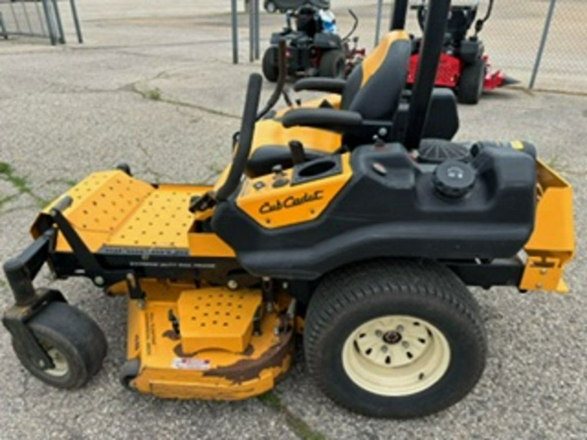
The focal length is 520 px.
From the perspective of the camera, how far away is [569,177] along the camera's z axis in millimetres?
4117

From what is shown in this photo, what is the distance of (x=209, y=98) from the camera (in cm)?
636

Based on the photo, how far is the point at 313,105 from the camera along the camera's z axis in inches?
109

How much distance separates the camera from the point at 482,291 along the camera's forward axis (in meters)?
2.69

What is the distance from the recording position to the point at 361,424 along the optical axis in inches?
76.9

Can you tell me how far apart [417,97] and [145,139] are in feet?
11.9

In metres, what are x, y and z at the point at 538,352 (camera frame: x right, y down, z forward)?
(1.08, 0.58, 2.30)

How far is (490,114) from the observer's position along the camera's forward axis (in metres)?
5.91

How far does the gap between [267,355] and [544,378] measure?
46.0 inches

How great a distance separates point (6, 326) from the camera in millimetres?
1982

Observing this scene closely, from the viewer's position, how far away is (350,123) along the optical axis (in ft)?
6.66

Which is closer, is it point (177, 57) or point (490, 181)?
point (490, 181)

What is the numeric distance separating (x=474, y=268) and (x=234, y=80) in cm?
603

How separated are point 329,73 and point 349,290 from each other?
17.7 ft

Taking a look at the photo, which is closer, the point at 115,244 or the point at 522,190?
the point at 522,190

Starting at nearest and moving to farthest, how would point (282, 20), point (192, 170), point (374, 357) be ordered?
point (374, 357) < point (192, 170) < point (282, 20)

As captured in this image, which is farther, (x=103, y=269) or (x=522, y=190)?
(x=103, y=269)

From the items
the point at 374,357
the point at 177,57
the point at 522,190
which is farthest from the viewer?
the point at 177,57

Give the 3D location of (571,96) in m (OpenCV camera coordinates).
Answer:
(3.59, -1.59, 6.75)

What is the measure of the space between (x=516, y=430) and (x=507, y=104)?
5.22 metres

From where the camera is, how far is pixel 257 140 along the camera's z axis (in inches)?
94.7

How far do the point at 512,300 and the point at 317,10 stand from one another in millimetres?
5334

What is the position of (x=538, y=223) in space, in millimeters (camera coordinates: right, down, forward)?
(863, 14, 1840)
